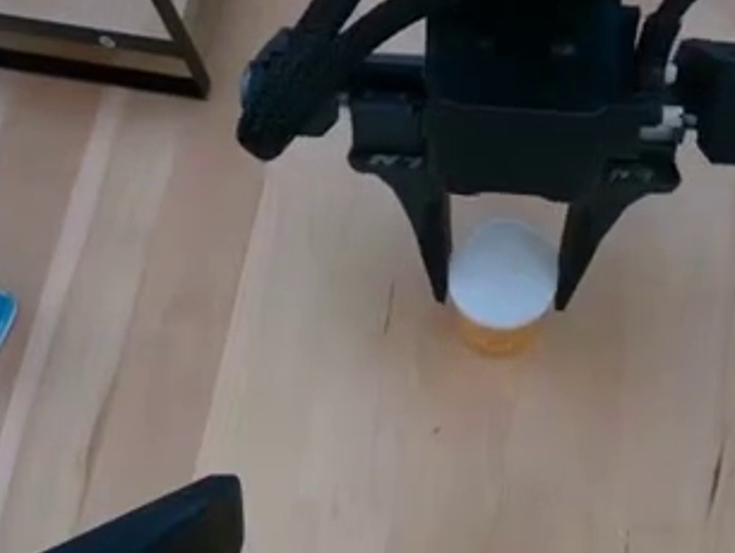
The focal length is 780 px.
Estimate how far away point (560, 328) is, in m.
0.376
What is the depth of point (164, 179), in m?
0.391
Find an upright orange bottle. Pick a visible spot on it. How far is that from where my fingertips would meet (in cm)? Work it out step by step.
Where the fingertips would meet: at (521, 520), depth: about 11.0 cm
Upright orange bottle: at (498, 325), depth: about 31.0 cm
Forward = object depth - fingertip depth = 31.0 - 11.0 = 20.0 cm
Right of the fingertips: about 0.9 cm
Down from the fingertips: about -4.2 cm
Straight-line distance = sqrt(forward^2 + right^2 + down^2) = sqrt(20.0^2 + 0.9^2 + (-4.2)^2) = 20.5 cm
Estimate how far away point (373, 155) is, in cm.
26.4
